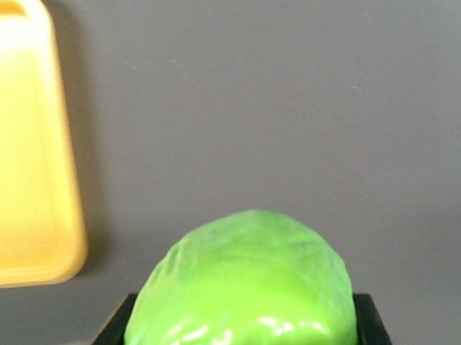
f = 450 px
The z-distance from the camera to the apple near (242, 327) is 11.2 centimetres.
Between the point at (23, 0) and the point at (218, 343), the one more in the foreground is the point at (218, 343).
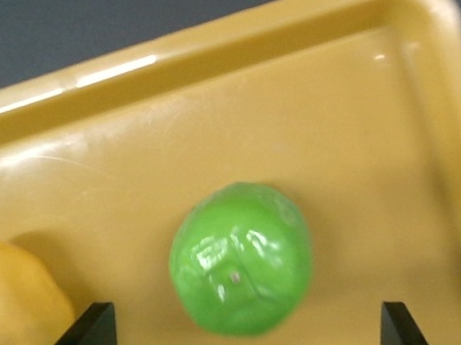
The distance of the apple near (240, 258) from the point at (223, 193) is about 4.0 centimetres.
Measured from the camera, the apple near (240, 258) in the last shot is 19.1 centimetres away.
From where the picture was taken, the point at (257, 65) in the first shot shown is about 40.9 centimetres away.
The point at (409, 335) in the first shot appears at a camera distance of 44.2 centimetres.
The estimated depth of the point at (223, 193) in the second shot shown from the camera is 22.0 centimetres.
